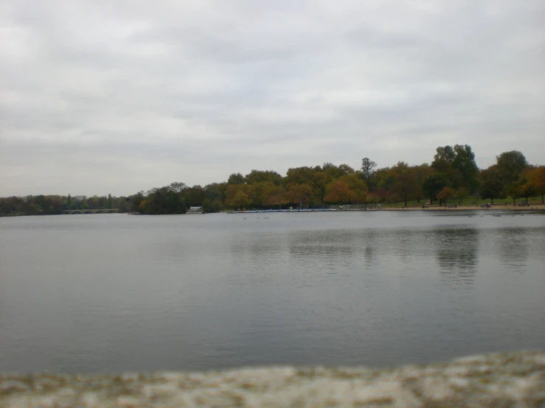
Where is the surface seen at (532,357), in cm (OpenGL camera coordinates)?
(468, -277, -902)

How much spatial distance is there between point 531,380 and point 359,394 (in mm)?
2685

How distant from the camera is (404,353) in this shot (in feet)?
34.8

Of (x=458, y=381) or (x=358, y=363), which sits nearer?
(x=458, y=381)

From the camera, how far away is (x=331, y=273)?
2252 cm

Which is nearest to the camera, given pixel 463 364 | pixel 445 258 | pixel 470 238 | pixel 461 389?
pixel 461 389

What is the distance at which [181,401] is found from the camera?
7258 mm

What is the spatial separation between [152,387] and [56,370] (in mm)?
3268

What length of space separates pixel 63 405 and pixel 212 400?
2.14 metres

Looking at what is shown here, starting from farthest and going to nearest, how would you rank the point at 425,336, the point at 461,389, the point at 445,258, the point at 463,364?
the point at 445,258
the point at 425,336
the point at 463,364
the point at 461,389

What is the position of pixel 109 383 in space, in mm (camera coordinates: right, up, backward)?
(-2744, -3024, -8414)

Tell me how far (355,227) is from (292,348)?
5525cm

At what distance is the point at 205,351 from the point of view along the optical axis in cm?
1121

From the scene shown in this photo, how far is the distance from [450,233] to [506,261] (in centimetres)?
2187

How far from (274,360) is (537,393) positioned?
499 cm

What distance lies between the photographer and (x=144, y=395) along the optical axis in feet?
24.8

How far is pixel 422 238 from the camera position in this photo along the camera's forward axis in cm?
4156

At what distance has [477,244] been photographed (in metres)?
34.4

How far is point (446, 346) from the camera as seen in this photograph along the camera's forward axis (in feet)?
36.0

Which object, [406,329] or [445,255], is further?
[445,255]

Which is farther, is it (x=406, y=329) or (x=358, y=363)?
(x=406, y=329)

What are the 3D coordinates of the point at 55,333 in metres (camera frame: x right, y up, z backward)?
(-5.80, -3.46, -13.38)

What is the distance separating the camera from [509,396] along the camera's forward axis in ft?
22.6
